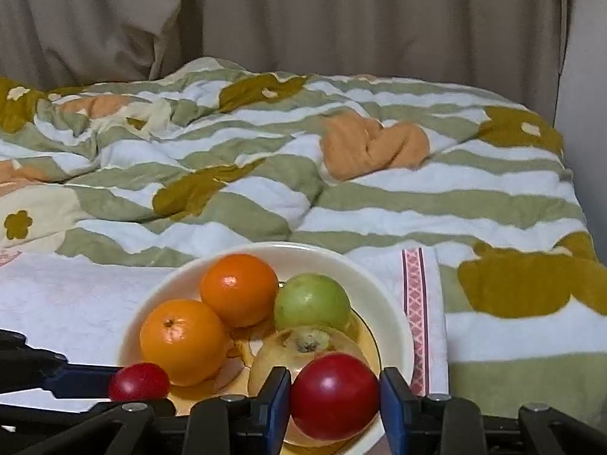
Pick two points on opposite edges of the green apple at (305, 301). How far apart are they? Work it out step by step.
True size ≈ 4.9 cm
Edges: (275, 301), (349, 302)
Size in pixels = √((349 - 275)² + (302 - 301)²) = 74 px
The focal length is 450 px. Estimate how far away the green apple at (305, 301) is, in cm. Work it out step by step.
Distance from the camera = focal length · true size / size in pixels = 450 · 4.9 / 74 = 29.8 cm
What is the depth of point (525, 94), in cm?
124.2
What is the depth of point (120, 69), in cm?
125.0
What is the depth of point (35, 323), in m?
0.34
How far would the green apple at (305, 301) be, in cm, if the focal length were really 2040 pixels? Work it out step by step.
Distance from the camera = focal length · true size / size in pixels = 2040 · 4.9 / 74 = 135.1 cm
